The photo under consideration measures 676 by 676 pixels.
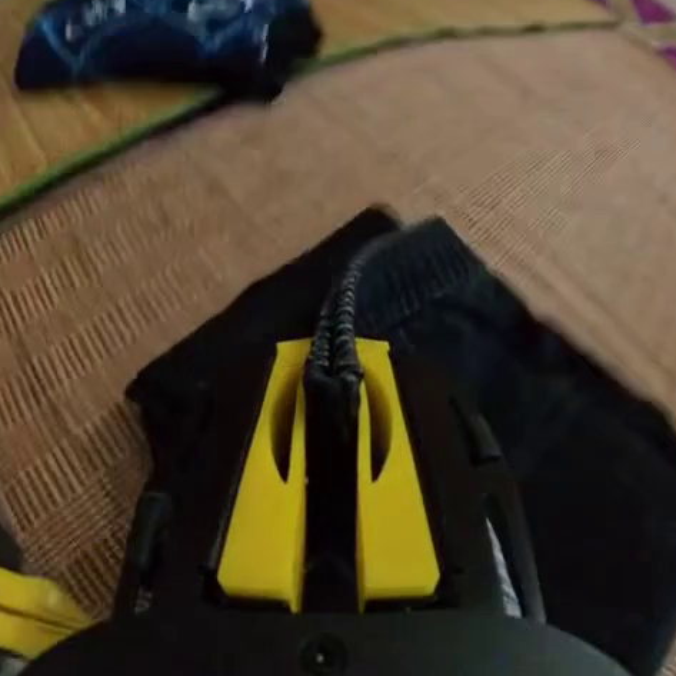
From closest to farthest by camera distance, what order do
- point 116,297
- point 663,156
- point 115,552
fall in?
point 115,552
point 116,297
point 663,156

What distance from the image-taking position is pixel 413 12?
22.77 inches

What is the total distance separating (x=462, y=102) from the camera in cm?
44.9

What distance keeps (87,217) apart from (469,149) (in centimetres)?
38.3

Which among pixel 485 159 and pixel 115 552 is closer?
pixel 115 552

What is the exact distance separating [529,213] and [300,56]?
0.315 metres

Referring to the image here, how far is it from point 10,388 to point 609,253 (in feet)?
1.805

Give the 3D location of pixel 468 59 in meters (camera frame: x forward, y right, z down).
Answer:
(0.519, 0.199, -0.426)

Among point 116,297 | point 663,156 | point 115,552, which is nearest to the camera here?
point 115,552

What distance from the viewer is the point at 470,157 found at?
39.5 cm

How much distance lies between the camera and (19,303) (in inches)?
9.93

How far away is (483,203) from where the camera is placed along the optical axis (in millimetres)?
365

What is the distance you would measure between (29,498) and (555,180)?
0.566 m

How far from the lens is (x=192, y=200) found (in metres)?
0.314

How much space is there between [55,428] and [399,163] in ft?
1.198

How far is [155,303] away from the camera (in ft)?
0.884

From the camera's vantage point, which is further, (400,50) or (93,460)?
(400,50)

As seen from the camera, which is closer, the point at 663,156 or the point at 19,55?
the point at 19,55

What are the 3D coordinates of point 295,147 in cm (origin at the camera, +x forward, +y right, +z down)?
(35.9, -4.0, -17.9)

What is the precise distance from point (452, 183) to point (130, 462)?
360 mm

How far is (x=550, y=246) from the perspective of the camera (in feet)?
1.167

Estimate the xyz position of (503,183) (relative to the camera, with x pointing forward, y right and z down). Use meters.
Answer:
(0.386, 0.173, -0.161)

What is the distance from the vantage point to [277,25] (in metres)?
0.369
